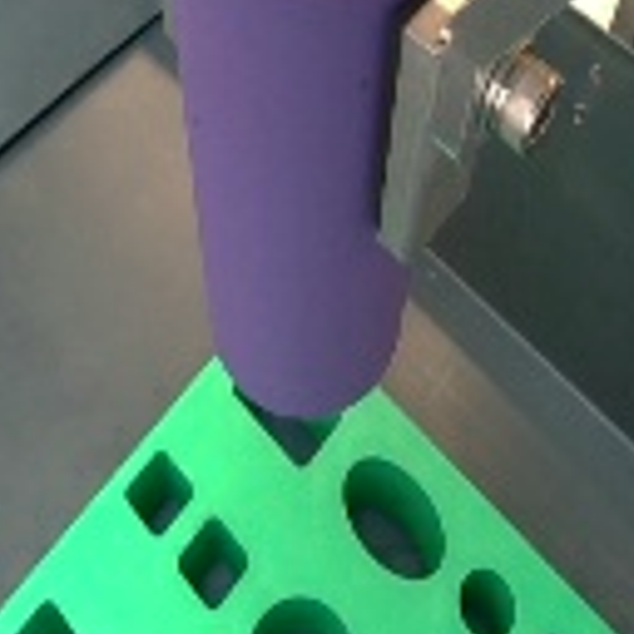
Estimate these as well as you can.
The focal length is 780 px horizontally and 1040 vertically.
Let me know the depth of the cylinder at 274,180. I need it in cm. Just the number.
13.2
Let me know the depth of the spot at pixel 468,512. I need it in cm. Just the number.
39.3
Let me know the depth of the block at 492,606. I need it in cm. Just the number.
39.7
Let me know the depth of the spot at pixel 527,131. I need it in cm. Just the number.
11.4
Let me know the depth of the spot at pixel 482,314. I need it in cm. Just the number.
49.9
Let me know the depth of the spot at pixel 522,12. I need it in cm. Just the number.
10.8
